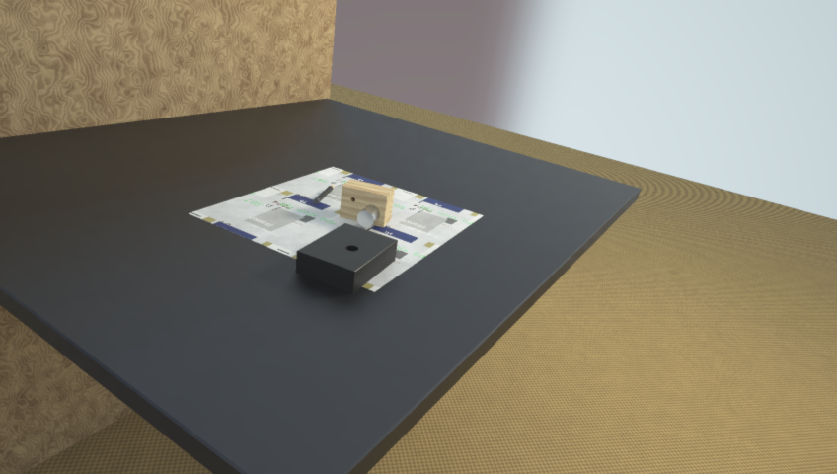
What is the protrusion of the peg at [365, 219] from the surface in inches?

1.2 inches

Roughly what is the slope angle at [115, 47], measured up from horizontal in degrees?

90°

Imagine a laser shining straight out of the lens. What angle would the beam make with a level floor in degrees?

24°

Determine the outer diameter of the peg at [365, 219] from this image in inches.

1.1 inches

